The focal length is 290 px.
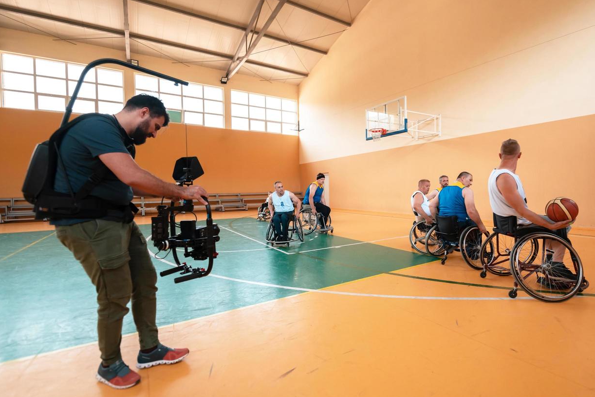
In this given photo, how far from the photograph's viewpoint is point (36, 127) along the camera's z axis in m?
11.6

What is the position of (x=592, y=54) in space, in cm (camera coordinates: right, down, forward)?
(610, -297, 553)

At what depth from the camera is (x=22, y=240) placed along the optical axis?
21.4 ft

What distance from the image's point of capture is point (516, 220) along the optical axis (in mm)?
2533

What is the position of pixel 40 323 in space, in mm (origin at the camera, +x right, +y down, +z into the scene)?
(-1996, 976, 2421)

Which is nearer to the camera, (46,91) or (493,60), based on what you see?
(493,60)

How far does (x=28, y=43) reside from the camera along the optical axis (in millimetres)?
11455

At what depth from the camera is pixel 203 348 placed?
1939 millimetres

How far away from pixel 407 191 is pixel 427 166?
111 cm

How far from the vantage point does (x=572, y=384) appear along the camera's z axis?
4.53ft

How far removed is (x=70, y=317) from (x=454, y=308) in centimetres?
317

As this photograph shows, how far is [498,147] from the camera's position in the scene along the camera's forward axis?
7118 millimetres

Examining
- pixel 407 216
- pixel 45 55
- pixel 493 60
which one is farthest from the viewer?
pixel 45 55

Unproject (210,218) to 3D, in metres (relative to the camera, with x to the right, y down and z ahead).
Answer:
(-0.55, 0.13, 1.89)

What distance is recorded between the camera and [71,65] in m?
12.2

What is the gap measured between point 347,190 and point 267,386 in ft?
37.9

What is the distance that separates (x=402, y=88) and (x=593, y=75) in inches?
199

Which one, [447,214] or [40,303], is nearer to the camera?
[40,303]

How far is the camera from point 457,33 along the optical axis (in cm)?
799

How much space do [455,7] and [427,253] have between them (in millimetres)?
7877

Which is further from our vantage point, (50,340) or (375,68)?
(375,68)

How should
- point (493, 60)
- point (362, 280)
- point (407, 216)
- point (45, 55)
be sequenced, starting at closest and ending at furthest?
1. point (362, 280)
2. point (493, 60)
3. point (407, 216)
4. point (45, 55)

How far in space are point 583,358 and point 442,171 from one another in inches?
303
